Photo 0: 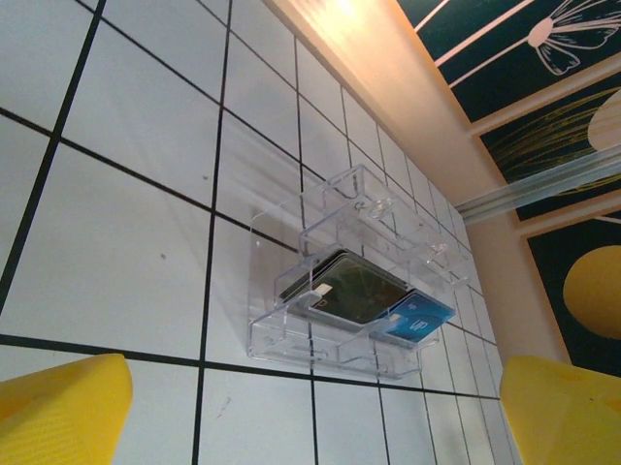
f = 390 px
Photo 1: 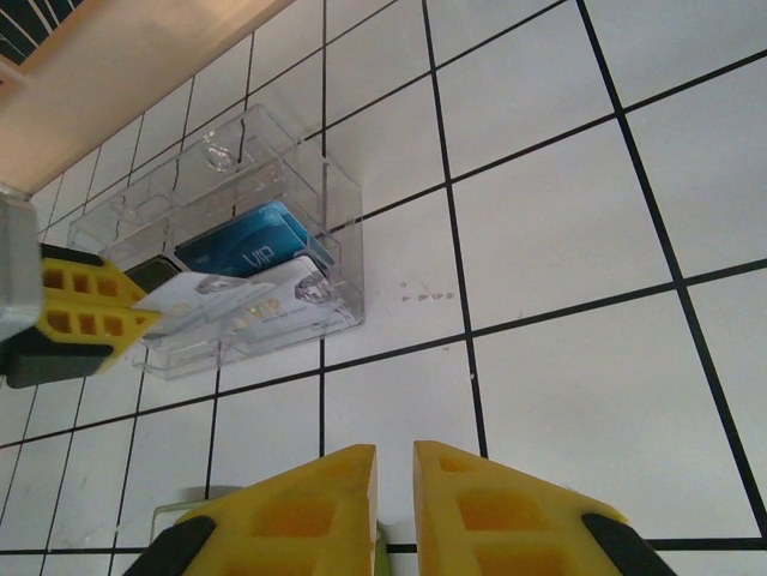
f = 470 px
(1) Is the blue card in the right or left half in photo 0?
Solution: right
